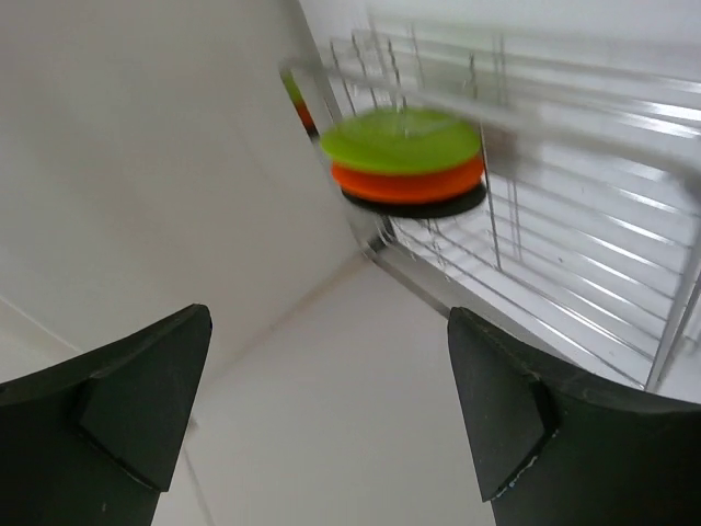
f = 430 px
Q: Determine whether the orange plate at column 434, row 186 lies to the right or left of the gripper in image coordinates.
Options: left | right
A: right
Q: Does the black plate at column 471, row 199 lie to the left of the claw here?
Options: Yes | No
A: No
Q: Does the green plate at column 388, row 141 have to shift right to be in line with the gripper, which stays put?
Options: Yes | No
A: No
